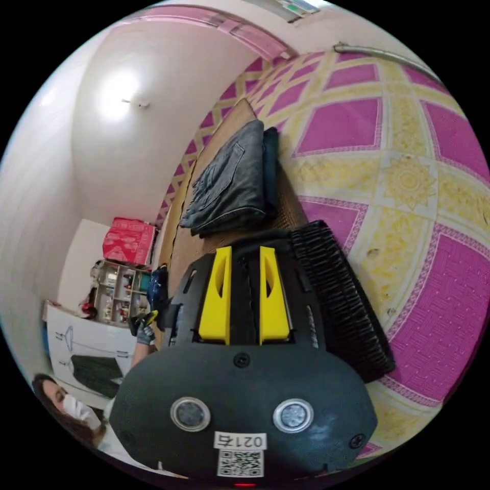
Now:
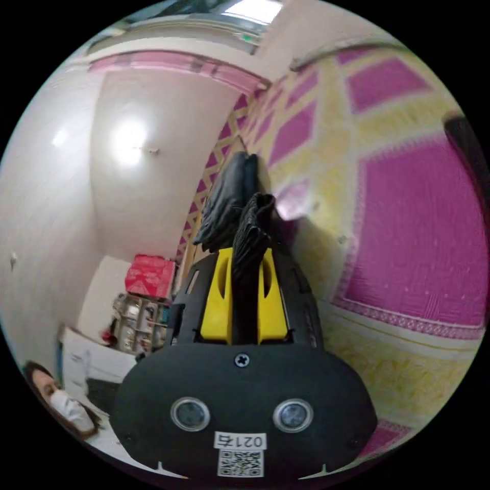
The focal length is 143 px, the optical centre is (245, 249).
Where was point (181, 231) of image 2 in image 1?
[163, 195]
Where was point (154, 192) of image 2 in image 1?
[139, 151]
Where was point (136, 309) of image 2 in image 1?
[114, 276]
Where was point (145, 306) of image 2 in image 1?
[123, 273]
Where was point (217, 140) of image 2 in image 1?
[218, 100]
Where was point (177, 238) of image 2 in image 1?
[159, 202]
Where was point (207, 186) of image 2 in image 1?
[198, 148]
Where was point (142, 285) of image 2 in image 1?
[120, 251]
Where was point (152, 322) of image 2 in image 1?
[131, 289]
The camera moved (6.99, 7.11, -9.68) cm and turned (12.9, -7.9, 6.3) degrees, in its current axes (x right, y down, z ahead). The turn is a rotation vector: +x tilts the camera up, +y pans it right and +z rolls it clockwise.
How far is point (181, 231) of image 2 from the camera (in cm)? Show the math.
In image 1: (163, 195)
Lens distortion: too large to triangulate
Depth: about 294.6 cm
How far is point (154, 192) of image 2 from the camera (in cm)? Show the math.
In image 1: (139, 151)
Lens distortion: too large to triangulate
Depth: about 217.3 cm
